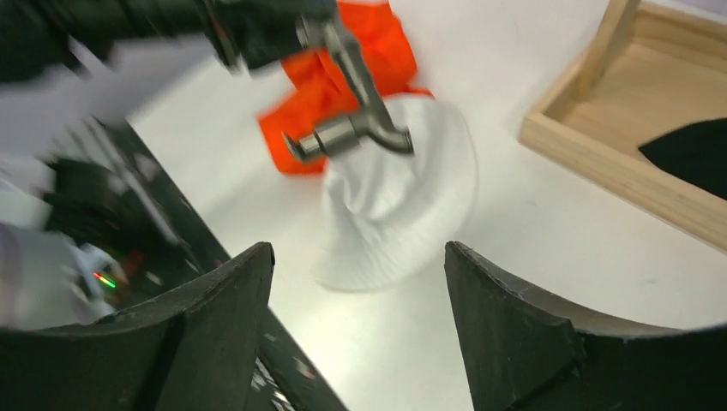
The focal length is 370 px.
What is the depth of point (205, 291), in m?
0.093
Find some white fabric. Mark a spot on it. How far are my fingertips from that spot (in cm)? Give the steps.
Where the fingertips would meet: pixel (357, 248), depth ≈ 15.0 cm
White fabric: pixel (397, 197), depth ≈ 41.2 cm
Forward = object depth − fingertip depth = 41.2 − 15.0 = 26.2 cm
Right of the fingertips ≈ 4.1 cm
Down from the fingertips ≈ -2.7 cm
Straight-line distance = √(forward² + right² + down²) = √(26.2² + 4.1² + (-2.7)²) = 26.7 cm
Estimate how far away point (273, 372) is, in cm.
40.6
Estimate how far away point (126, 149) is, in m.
0.629
